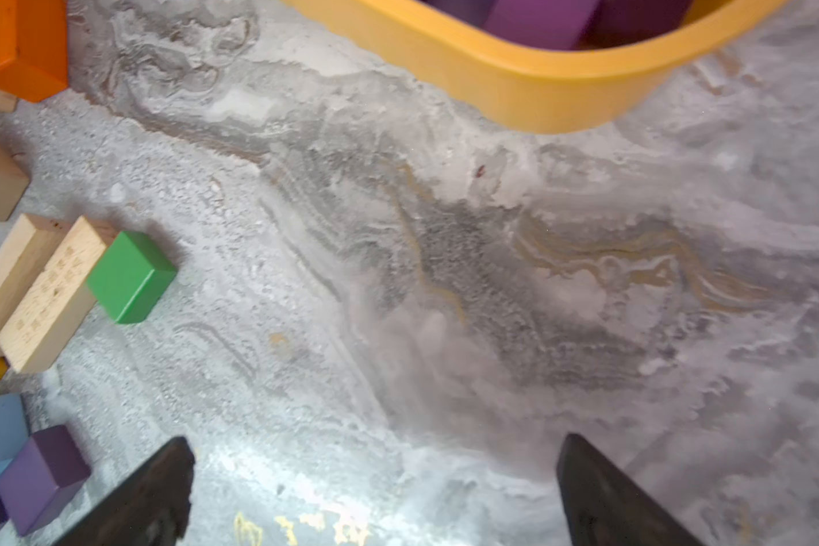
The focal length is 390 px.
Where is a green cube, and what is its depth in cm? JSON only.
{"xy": [133, 275], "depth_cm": 17.6}
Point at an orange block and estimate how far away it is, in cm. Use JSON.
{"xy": [21, 8], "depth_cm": 21.1}
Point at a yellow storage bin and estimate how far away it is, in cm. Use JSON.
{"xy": [535, 90], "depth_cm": 9.7}
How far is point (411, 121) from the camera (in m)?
0.165
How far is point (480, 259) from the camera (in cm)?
14.9
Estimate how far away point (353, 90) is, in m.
0.175
